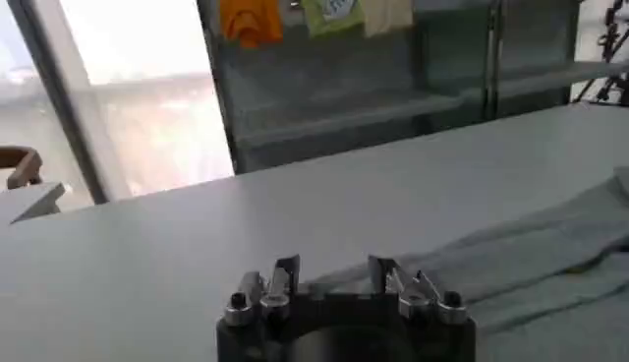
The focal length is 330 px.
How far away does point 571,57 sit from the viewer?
5.844 ft

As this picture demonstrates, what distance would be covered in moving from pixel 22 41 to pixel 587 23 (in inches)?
108.22

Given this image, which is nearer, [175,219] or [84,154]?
[175,219]

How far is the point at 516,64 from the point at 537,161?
156.3cm

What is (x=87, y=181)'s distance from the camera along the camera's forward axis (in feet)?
5.116

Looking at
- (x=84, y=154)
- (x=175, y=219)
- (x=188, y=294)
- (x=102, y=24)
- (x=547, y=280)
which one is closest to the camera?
(x=547, y=280)

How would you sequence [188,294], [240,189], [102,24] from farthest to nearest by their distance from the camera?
[102,24], [240,189], [188,294]

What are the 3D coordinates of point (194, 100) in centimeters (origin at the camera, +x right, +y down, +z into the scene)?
(-58.0, -40.2, 154.3)

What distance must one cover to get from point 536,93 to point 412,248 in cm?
191.3

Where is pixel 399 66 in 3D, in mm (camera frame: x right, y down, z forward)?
(403, -569, 1551)

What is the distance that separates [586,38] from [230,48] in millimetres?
1931

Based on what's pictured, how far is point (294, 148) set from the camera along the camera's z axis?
4.978ft

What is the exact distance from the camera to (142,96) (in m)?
1.495

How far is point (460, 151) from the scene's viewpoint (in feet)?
1.850

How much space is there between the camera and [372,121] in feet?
3.902

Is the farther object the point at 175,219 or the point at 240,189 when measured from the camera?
the point at 240,189

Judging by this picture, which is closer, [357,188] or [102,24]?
[357,188]

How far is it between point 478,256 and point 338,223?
15.5 centimetres

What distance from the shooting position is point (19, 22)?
1.303 m

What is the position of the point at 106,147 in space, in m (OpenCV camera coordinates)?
(-1.001, -0.182, 1.542)

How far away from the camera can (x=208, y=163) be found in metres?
1.665

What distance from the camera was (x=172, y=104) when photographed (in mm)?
1529

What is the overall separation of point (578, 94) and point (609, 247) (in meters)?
2.167
